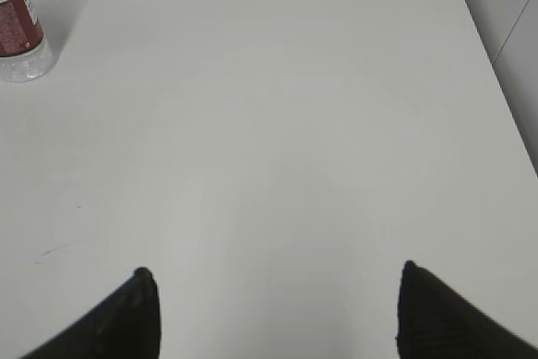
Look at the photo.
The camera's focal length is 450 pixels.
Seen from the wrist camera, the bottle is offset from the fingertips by 240 mm to the left.
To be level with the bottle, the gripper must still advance 361 mm.
